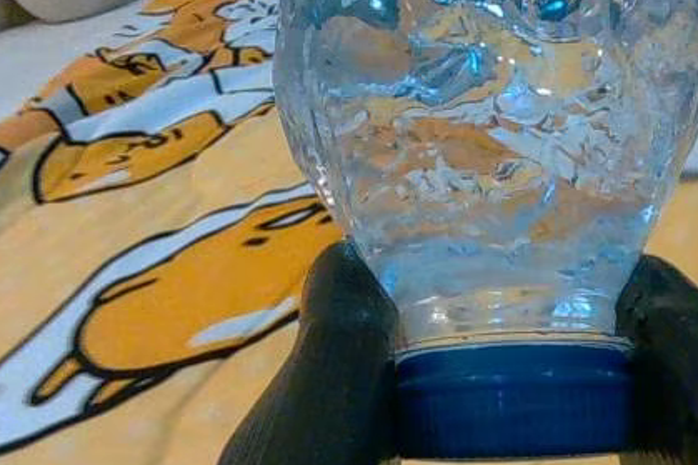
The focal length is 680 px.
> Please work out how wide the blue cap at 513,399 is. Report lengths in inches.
0.5 inches
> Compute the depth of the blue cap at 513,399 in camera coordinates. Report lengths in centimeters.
Around 7.0 centimeters.
